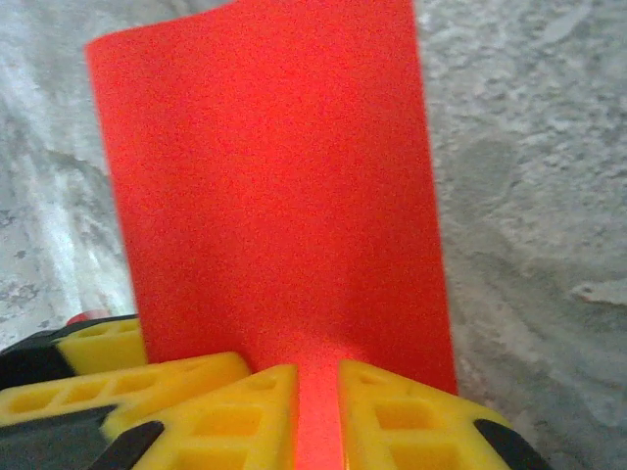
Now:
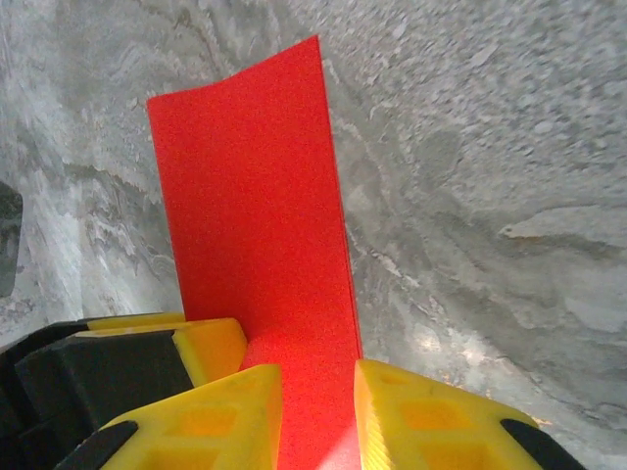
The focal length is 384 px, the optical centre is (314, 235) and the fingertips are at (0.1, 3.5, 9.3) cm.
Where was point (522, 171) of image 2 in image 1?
[618, 209]
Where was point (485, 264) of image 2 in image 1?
[545, 330]
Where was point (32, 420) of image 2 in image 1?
out of view
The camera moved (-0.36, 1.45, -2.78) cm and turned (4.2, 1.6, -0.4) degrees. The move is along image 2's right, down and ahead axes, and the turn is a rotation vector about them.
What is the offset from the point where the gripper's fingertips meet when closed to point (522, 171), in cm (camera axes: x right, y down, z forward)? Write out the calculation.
Match in image 1: (618, 209)
Lens distortion: small
Without the rotation = (618, 209) rotated by (-4.2, -1.6, 0.4) degrees = (600, 239)
Parallax in x = 600 − 522 = 78 px
Pixels from centre = 600 − 314 = 286 px
Depth = (focal length × move right − pixels from centre × move ahead) / parallax = (384 × (-0.36) − 286 × (-2.78)) / 78 = (-138.24 − (-795.08)) / 78 = 656.84 / 78 = 8.4 cm
Right of the camera = (x − centre x) × depth / focal length = (522 − 314) × 8.4 / 384 = 4.5 cm
Down from the camera = (y − centre y) × depth / focal length = (171 − 235) × 8.4 / 384 = -1.4 cm
Offset = (right, down, depth) − fingertips = (4.5, -1.4, 8.4) − (0.1, 3.5, 9.3) = (4.4, -4.9, -0.9) cm
If I closed now, would that point be between the fingertips? no
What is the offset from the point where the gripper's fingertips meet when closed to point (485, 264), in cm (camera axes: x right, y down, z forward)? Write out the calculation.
Match in image 1: (545, 330)
Lens distortion: small
Without the rotation = (545, 330) rotated by (-4.2, -1.6, 0.4) degrees = (535, 360)
Parallax in y = 360 − 264 = 96 px
Pixels from centre = 360 − 235 = 125 px
Depth = (focal length × move down − pixels from centre × move ahead) / parallax = (384 × 1.45 − 125 × (-2.78)) / 96 = (556.8 − (-347.5)) / 96 = 904.3 / 96 = 9.4 cm
Right of the camera = (x − centre x) × depth / focal length = (485 − 314) × 9.4 / 384 = 4.2 cm
Down from the camera = (y − centre y) × depth / focal length = (264 − 235) × 9.4 / 384 = 0.7 cm
Offset = (right, down, depth) − fingertips = (4.2, 0.7, 9.4) − (0.1, 3.5, 9.3) = (4.1, -2.8, 0.1) cm
If I closed now, would that point be between the fingertips? no
